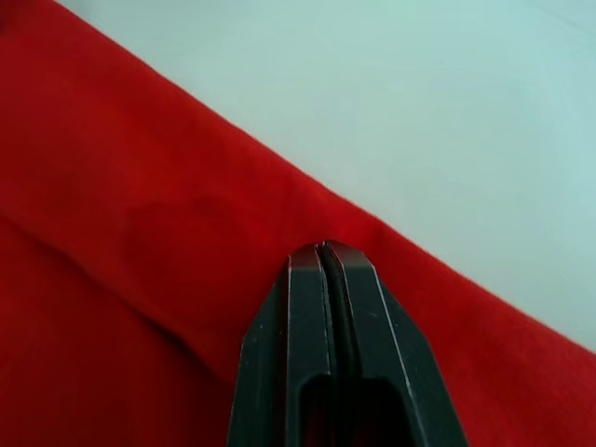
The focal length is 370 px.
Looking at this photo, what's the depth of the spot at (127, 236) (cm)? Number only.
9.8
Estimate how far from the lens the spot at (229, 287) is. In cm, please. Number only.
9.3
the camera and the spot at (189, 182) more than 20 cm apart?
No
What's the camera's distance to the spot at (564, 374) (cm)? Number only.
7.4
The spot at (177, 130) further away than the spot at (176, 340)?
Yes
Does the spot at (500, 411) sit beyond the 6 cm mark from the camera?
Yes
